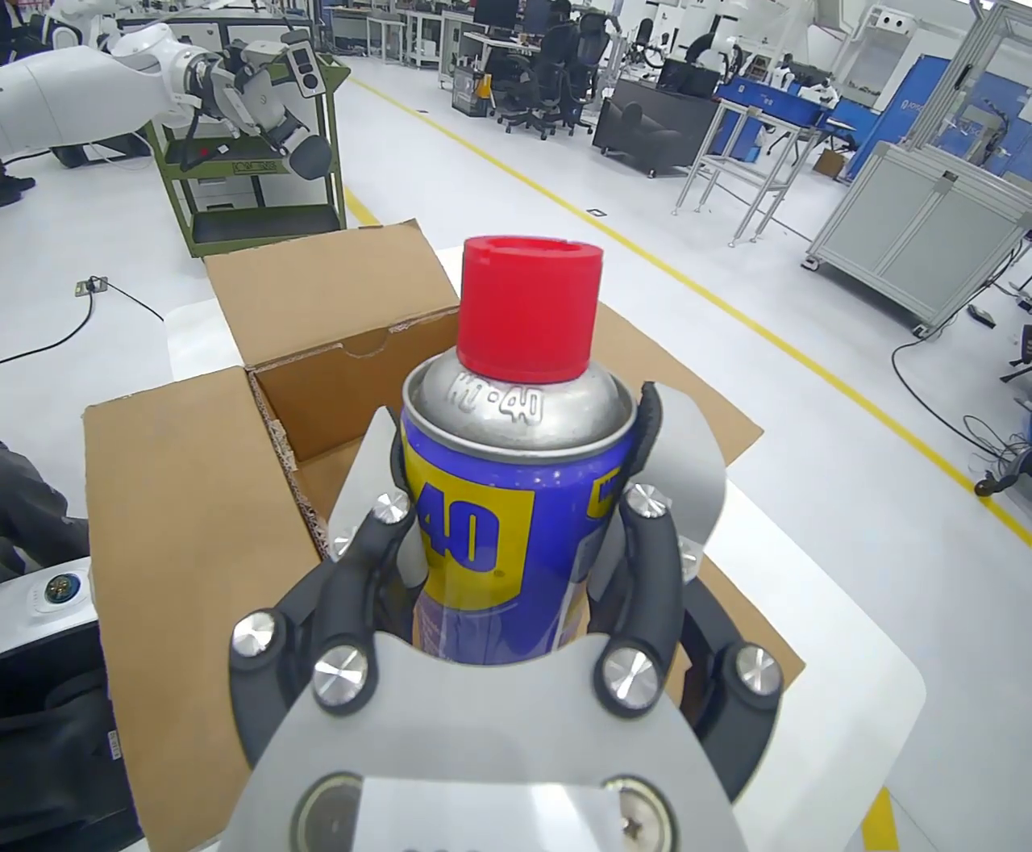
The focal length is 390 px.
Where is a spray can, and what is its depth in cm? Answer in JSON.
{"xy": [518, 439], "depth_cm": 8.5}
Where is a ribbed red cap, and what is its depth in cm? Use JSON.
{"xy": [528, 291], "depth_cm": 8.2}
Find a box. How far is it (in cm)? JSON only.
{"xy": [213, 480], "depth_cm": 25.3}
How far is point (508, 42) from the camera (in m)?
3.658
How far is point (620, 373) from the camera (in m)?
0.365
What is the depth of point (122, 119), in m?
0.365
